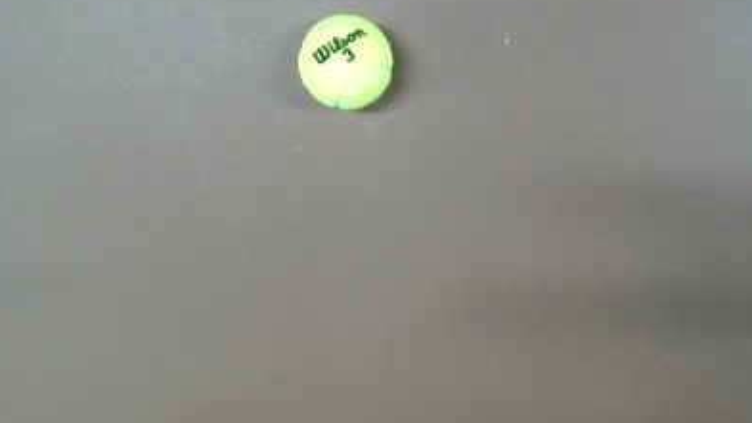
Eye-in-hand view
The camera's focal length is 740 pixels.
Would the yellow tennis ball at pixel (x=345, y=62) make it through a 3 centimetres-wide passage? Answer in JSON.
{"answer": false}

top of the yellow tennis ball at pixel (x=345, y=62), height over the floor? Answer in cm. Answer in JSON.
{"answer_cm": 6.3}

